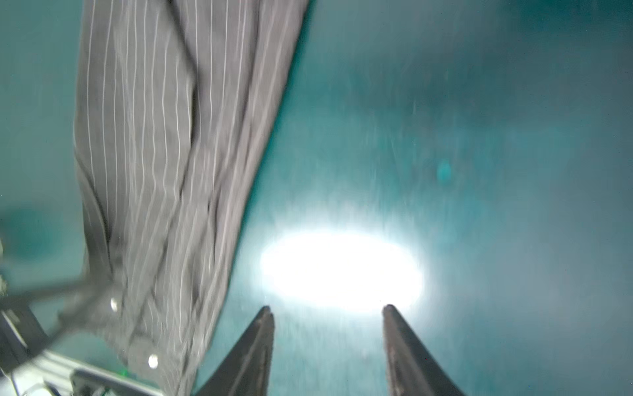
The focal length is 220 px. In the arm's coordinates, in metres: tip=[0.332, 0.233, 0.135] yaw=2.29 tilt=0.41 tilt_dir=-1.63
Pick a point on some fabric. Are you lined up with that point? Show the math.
Fabric: pixel (185, 65)
Where the gripper would land: (356, 223)
Error right in the image ≈ -0.178 m
Error up in the image ≈ 0.146 m
Image right, in the arm's axes = (cos(yaw), sin(yaw)) = (cos(2.29), sin(2.29)) = (-0.659, 0.752)
Image up, in the arm's axes = (-sin(yaw), cos(yaw)) = (-0.752, -0.659)
Move = error right × image right + error up × image up = -0.178 × (-0.659, 0.752) + 0.146 × (-0.752, -0.659) = (0.008, -0.230) m
Target = tip + move = (0.332, 0.233) + (0.008, -0.230) = (0.340, 0.003) m
Length of the move = √(0.008² + (-0.230)²) = 0.230 m
Lined up (within 0.02 m)? 0.230 ≥ 0.02, so no
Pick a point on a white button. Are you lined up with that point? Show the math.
White button: pixel (152, 360)
Where the gripper would land: (356, 223)
Error right in the image ≈ -0.307 m
Error up in the image ≈ -0.235 m
Image right, in the arm's axes = (cos(yaw), sin(yaw)) = (cos(2.29), sin(2.29)) = (-0.659, 0.752)
Image up, in the arm's axes = (-sin(yaw), cos(yaw)) = (-0.752, -0.659)
Move = error right × image right + error up × image up = -0.307 × (-0.659, 0.752) + (-0.235) × (-0.752, -0.659) = (0.379, -0.076) m
Target = tip + move = (0.332, 0.233) + (0.379, -0.076) = (0.711, 0.157) m
Length of the move = √(0.379² + (-0.076)²) = 0.387 m
Lined up (within 0.02 m)? 0.387 ≥ 0.02, so no
